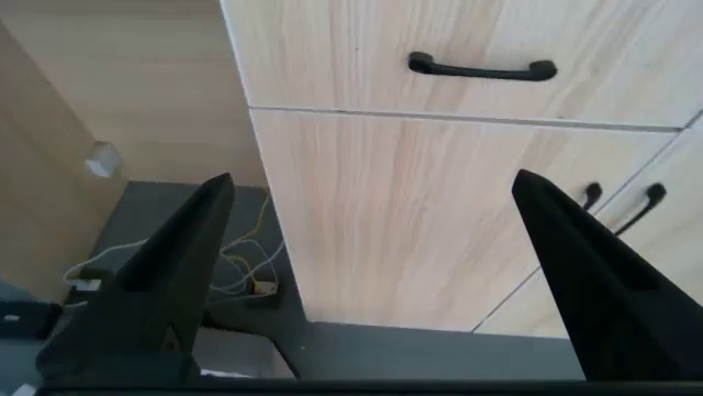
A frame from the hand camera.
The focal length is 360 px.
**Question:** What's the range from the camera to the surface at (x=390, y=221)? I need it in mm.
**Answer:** Around 616 millimeters.

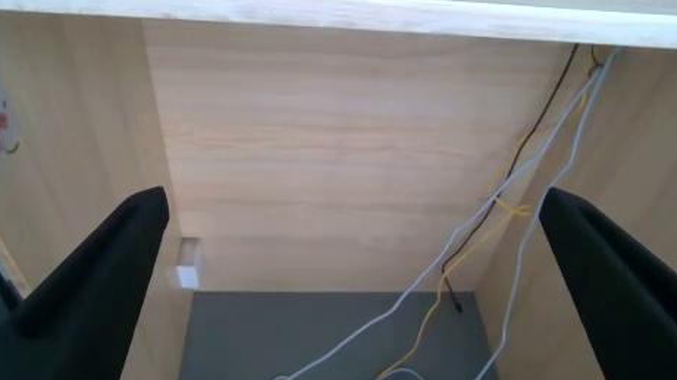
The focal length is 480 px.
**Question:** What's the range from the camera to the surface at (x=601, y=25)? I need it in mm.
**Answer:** Around 243 millimeters.

